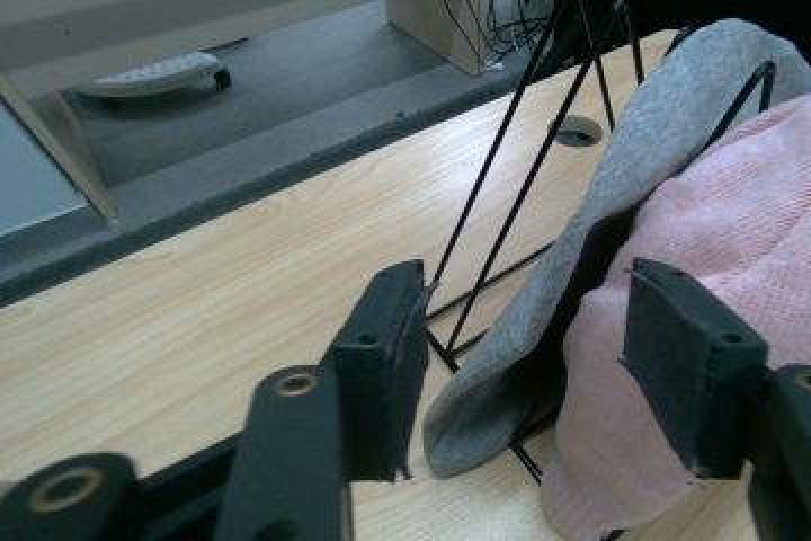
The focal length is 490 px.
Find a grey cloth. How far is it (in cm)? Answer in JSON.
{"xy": [679, 107], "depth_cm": 15.3}
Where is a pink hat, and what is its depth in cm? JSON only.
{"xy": [794, 219], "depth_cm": 11.8}
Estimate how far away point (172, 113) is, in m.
1.507
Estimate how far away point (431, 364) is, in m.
0.288
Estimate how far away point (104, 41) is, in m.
1.012
